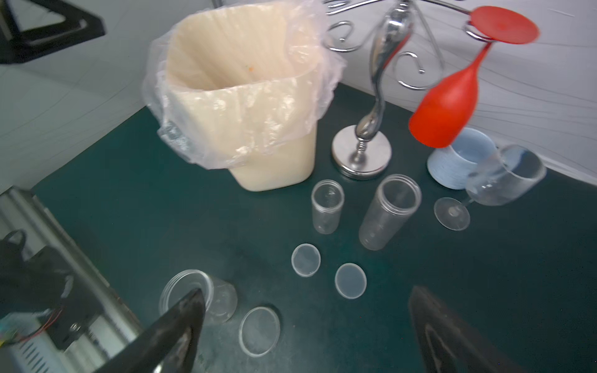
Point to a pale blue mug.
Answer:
(459, 162)

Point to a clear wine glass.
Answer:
(504, 176)

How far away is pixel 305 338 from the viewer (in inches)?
13.72

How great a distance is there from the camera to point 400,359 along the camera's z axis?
0.333m

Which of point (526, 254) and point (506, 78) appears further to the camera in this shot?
point (506, 78)

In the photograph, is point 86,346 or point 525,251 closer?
point 86,346

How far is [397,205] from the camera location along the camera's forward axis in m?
0.305

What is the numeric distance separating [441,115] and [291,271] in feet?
1.195

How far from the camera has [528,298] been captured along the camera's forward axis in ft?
1.216

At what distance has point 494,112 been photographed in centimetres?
50.2

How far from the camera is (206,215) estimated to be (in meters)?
0.458

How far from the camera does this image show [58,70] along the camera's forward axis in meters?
0.483

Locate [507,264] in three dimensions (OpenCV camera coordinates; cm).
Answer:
(38.5, 14.9, 39.9)

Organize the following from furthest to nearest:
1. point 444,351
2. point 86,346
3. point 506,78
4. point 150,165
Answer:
point 150,165 → point 506,78 → point 86,346 → point 444,351

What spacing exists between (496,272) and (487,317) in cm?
8.3

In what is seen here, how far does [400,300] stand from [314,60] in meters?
0.393

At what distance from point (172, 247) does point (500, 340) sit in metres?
0.608

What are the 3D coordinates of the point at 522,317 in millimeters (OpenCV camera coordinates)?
(370, 218, 357)

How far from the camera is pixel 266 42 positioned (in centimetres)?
41.0
